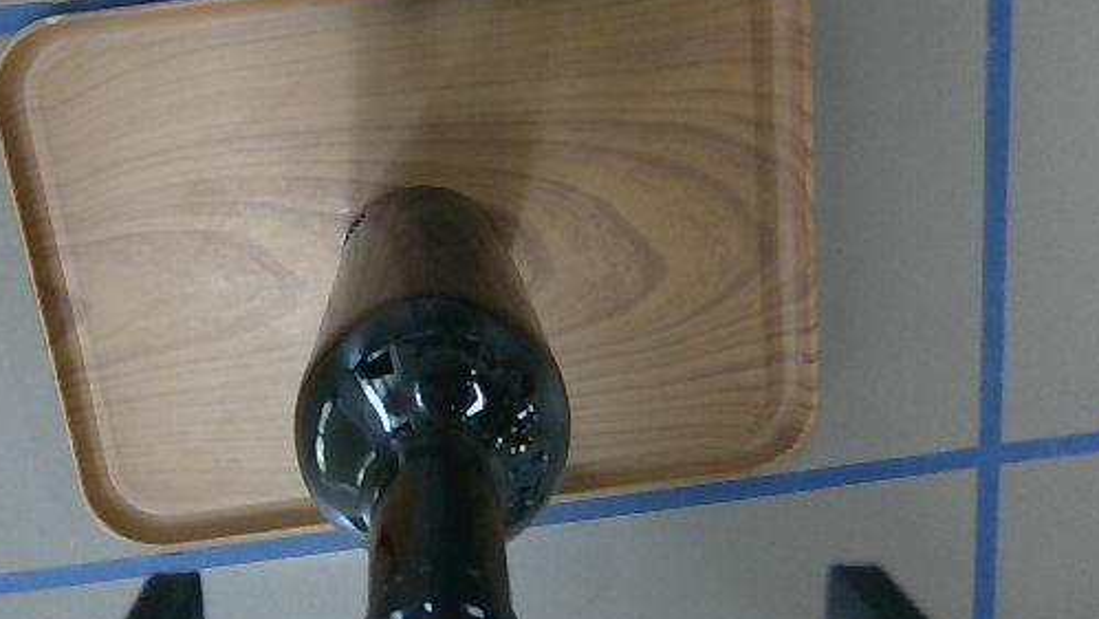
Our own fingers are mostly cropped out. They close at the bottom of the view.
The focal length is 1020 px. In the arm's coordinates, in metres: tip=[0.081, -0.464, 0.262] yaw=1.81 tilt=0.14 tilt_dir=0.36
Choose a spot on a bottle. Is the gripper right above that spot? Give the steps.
Bottle: at (430, 406)
Spot straight below the gripper: (473, 378)
Gap right in the picture ≈ -0.010 m
Gap up in the picture ≈ -0.005 m
Picture right, in the arm's axes = (cos(yaw), sin(yaw)) = (cos(1.81), sin(1.81)) = (-0.237, 0.972)
Picture up, in the arm's axes = (-sin(yaw), cos(yaw)) = (-0.972, -0.237)
Move = gap right * picture right + gap up * picture up = -0.010 * (-0.237, 0.972) + (-0.005) * (-0.972, -0.237) = (0.007, -0.009) m
New position = tip + move = (0.081, -0.464) + (0.007, -0.009) = (0.088, -0.473) m
Distance to move = sqrt(0.007^2 + (-0.009)^2) = 0.011 m
Lined up (within 0.02 m)? 0.011 < 0.02, so yes
